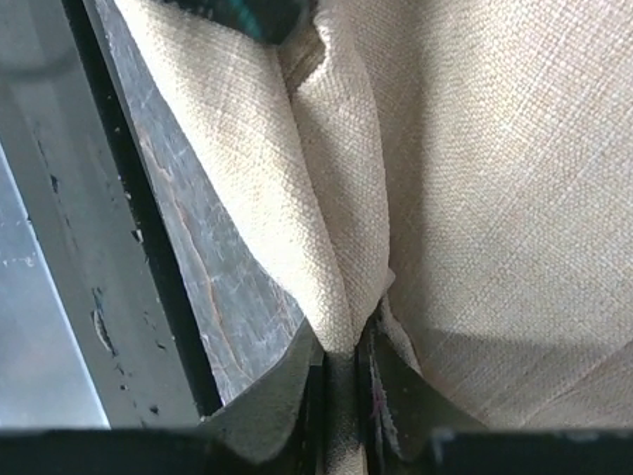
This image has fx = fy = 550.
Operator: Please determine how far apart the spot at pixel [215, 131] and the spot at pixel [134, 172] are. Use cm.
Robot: 13.2 cm
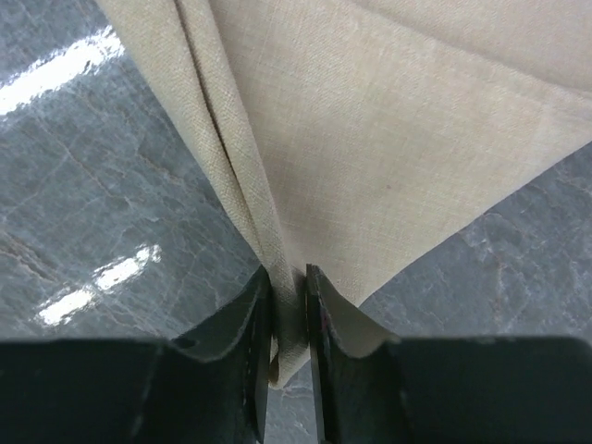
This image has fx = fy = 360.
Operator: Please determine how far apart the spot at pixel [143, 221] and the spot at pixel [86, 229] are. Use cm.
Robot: 2.2 cm
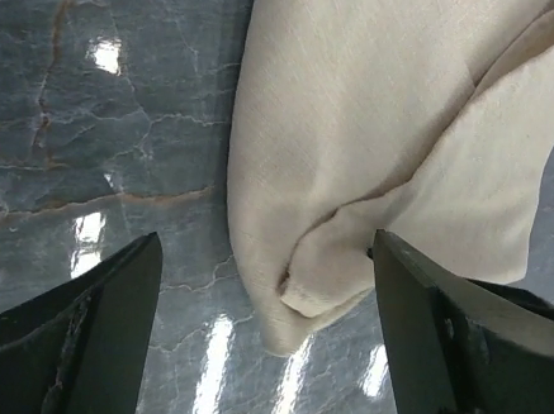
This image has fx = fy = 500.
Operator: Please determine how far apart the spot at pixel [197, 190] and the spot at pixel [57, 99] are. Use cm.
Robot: 5.8 cm
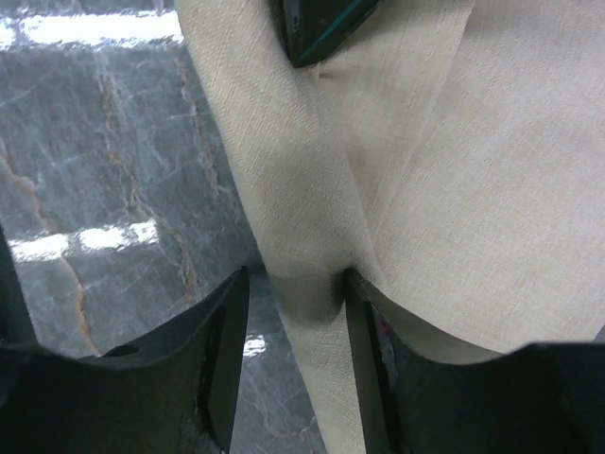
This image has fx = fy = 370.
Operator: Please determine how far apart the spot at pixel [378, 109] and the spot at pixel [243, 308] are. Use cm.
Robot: 9.1 cm
